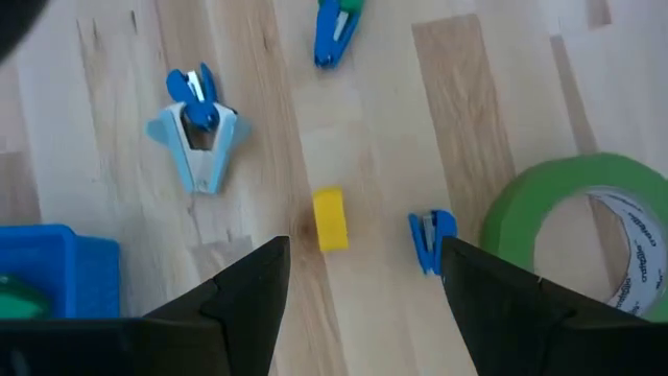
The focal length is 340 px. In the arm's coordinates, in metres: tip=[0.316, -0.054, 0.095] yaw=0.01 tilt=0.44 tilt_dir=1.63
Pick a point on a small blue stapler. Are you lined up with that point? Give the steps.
Small blue stapler: at (431, 239)
Where the gripper would land: (357, 236)
Error right in the image: about 0.044 m
Error up in the image: about -0.001 m
Image right, in the arm's axes = (cos(yaw), sin(yaw)) = (cos(0.01), sin(0.01)) = (1.000, 0.010)
Image up, in the arm's axes = (-sin(yaw), cos(yaw)) = (-0.010, 1.000)
Move = error right * image right + error up * image up = 0.044 * (1.000, 0.010) + (-0.001) * (-0.010, 1.000) = (0.044, -0.001) m
Target = tip + move = (0.316, -0.054) + (0.044, -0.001) = (0.360, -0.055) m
Distance to move = sqrt(0.044^2 + (-0.001)^2) = 0.044 m
Lined up (within 0.02 m)? 0.044 >= 0.02, so no
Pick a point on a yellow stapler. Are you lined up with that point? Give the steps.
Yellow stapler: at (331, 219)
Where the gripper would land: (357, 236)
Error right in the image: about -0.016 m
Error up in the image: about 0.010 m
Image right, in the arm's axes = (cos(yaw), sin(yaw)) = (cos(0.01), sin(0.01)) = (1.000, 0.010)
Image up, in the arm's axes = (-sin(yaw), cos(yaw)) = (-0.010, 1.000)
Move = error right * image right + error up * image up = -0.016 * (1.000, 0.010) + 0.010 * (-0.010, 1.000) = (-0.016, 0.010) m
Target = tip + move = (0.316, -0.054) + (-0.016, 0.010) = (0.300, -0.044) m
Distance to move = sqrt((-0.016)^2 + 0.010^2) = 0.019 m
Lined up (within 0.02 m)? 0.019 < 0.02, so yes
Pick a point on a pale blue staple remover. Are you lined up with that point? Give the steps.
Pale blue staple remover: at (198, 125)
Where the gripper would land: (357, 236)
Error right in the image: about -0.096 m
Error up in the image: about 0.068 m
Image right, in the arm's axes = (cos(yaw), sin(yaw)) = (cos(0.01), sin(0.01)) = (1.000, 0.010)
Image up, in the arm's axes = (-sin(yaw), cos(yaw)) = (-0.010, 1.000)
Move = error right * image right + error up * image up = -0.096 * (1.000, 0.010) + 0.068 * (-0.010, 1.000) = (-0.097, 0.067) m
Target = tip + move = (0.316, -0.054) + (-0.097, 0.067) = (0.219, 0.013) m
Distance to move = sqrt((-0.097)^2 + 0.067^2) = 0.118 m
Lined up (within 0.02 m)? 0.118 >= 0.02, so no
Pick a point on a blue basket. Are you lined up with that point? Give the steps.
Blue basket: at (47, 272)
Where the gripper would land: (357, 236)
Error right in the image: about -0.195 m
Error up in the image: about -0.021 m
Image right, in the arm's axes = (cos(yaw), sin(yaw)) = (cos(0.01), sin(0.01)) = (1.000, 0.010)
Image up, in the arm's axes = (-sin(yaw), cos(yaw)) = (-0.010, 1.000)
Move = error right * image right + error up * image up = -0.195 * (1.000, 0.010) + (-0.021) * (-0.010, 1.000) = (-0.195, -0.023) m
Target = tip + move = (0.316, -0.054) + (-0.195, -0.023) = (0.121, -0.077) m
Distance to move = sqrt((-0.195)^2 + (-0.023)^2) = 0.196 m
Lined up (within 0.02 m)? 0.196 >= 0.02, so no
